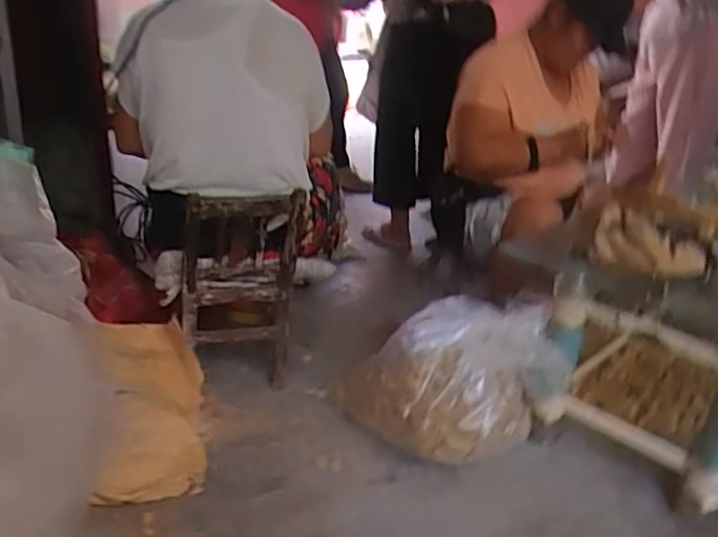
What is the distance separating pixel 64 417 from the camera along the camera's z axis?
100.1 cm

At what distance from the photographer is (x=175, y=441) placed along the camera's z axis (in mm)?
1336

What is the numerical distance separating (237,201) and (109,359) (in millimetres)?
471

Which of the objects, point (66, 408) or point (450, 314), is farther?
point (450, 314)

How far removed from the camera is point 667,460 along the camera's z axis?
1325 millimetres

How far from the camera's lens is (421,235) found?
271.9 cm

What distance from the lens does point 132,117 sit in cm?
143.6

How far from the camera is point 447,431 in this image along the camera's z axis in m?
1.342

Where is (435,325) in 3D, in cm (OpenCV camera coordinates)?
(17.1, 12.7, 146.5)

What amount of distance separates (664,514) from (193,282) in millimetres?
1091

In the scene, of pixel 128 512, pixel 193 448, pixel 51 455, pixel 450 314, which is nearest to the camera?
pixel 51 455

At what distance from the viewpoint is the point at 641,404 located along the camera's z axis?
167.9cm

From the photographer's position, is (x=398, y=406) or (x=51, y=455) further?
(x=398, y=406)

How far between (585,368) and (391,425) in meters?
0.577

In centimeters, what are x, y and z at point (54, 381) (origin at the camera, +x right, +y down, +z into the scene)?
(-45.5, 16.9, 98.2)

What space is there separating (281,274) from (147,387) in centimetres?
37.9

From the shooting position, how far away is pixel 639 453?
1.391 metres

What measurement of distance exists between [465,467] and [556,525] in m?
0.207

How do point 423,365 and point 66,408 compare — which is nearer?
point 66,408

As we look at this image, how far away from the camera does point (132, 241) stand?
1.529 m

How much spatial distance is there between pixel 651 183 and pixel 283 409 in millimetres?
1134

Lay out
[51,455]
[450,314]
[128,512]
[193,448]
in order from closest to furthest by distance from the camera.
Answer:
1. [51,455]
2. [128,512]
3. [193,448]
4. [450,314]

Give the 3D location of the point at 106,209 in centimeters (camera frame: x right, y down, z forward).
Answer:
(-84.0, -19.5, 218.4)
